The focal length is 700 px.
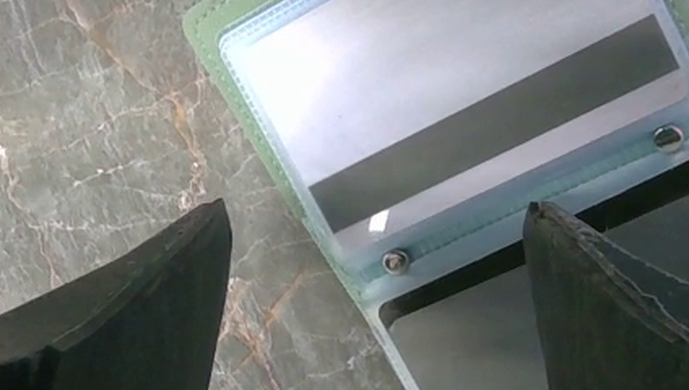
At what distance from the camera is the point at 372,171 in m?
0.165

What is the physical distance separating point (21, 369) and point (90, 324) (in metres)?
0.018

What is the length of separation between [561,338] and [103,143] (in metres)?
0.128

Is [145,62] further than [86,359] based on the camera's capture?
Yes

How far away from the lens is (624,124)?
0.491 ft

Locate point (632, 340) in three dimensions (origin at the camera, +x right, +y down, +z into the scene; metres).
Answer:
(0.036, 0.018, 0.086)

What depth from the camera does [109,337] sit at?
8.7 centimetres

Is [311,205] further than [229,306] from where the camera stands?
No

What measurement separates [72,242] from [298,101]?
8.3 centimetres

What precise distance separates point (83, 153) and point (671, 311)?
0.154 metres

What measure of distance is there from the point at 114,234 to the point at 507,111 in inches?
4.44

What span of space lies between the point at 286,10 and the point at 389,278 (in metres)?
0.069

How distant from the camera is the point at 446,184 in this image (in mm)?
163

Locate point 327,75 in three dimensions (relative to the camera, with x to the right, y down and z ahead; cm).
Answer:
(-0.4, -2.7, 16.0)

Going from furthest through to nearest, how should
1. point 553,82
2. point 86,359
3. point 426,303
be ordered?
point 426,303 → point 553,82 → point 86,359

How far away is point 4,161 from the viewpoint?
0.646ft

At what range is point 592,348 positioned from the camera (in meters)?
0.103

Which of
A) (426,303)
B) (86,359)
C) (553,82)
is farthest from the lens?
(426,303)

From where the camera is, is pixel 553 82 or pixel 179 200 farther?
pixel 179 200

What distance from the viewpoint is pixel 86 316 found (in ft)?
0.292

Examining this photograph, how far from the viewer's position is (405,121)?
0.160 m

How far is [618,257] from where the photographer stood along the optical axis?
0.108 metres

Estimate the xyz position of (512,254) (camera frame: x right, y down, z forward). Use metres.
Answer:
(0.039, 0.014, 0.162)
